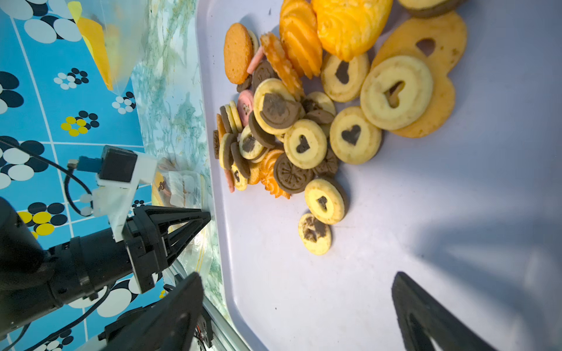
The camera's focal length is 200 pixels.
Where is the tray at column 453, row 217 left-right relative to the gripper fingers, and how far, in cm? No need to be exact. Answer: Roughly 8cm to the right for the tray.
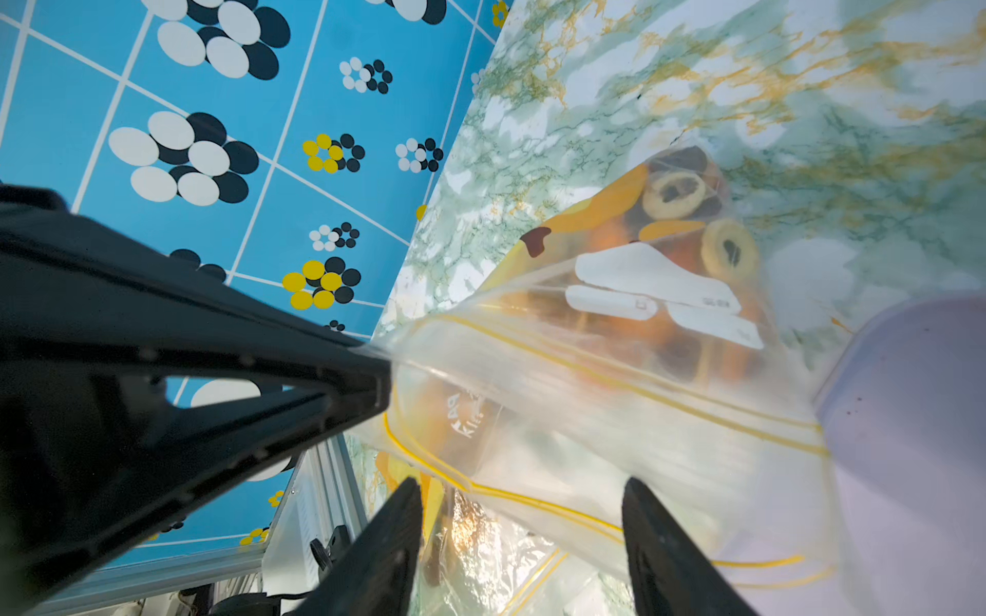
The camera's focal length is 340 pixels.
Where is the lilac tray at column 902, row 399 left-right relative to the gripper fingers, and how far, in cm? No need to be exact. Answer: Roughly 16cm to the right for the lilac tray.
